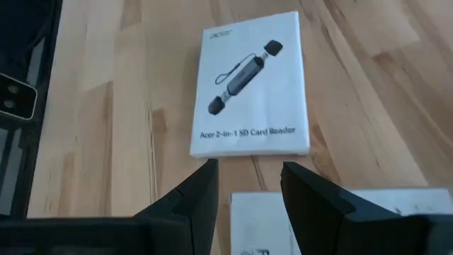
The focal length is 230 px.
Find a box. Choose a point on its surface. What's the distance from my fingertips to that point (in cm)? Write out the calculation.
Where the fingertips would meet: pixel (253, 166), depth ≈ 10.9 cm
Box: pixel (250, 120), depth ≈ 16.1 cm
Ahead = object depth - fingertip depth = 16.1 - 10.9 = 5.2 cm
Right of the fingertips ≈ 0.4 cm
Down from the fingertips ≈ -2.4 cm
Straight-line distance = √(ahead² + right² + down²) = √(5.2² + 0.4² + (-2.4)²) = 5.7 cm
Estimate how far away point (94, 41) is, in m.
0.280
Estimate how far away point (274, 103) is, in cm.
16.0
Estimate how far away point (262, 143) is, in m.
0.153
